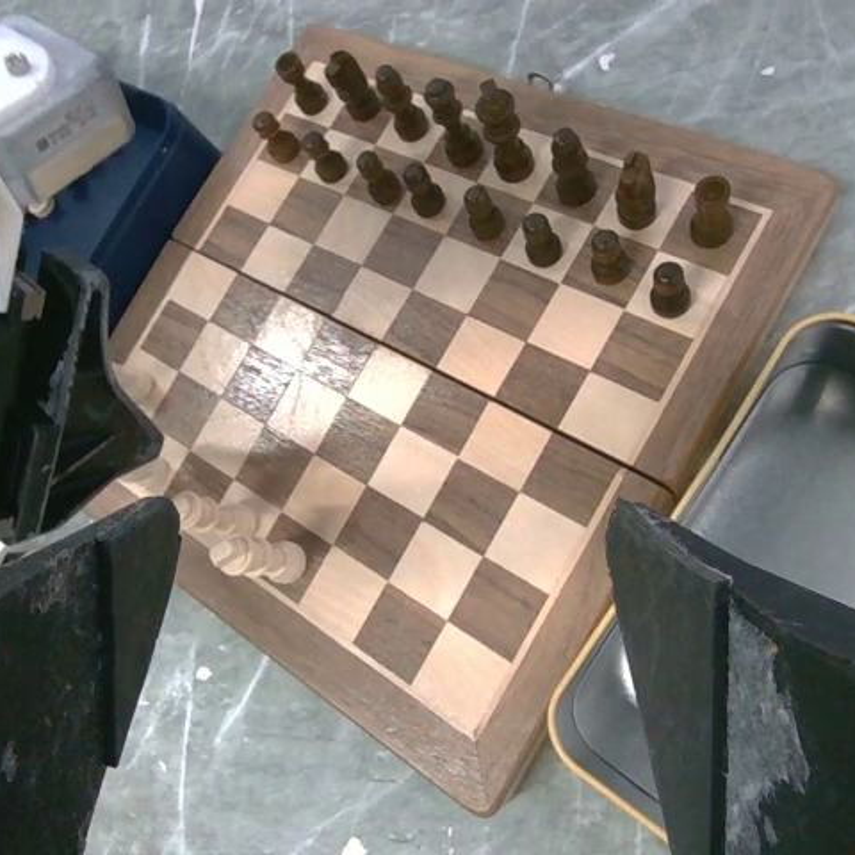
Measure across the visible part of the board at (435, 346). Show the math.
Physical size ≈ 28.5 cm
Edge pixels: (263, 648), (576, 101)
Size in the image = √((576 - 263)² + (648 - 101)²) = 630 px
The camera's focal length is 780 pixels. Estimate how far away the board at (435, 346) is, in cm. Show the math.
Distance from the camera = focal length × physical size / size in the image = 780 × 28.5 / 630 = 35.3 cm
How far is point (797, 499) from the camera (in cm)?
29.9
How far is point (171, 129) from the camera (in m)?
0.392
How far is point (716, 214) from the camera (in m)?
0.297
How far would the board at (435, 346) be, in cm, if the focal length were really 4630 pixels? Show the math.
Distance from the camera = focal length × physical size / size in the image = 4630 × 28.5 / 630 = 209.5 cm
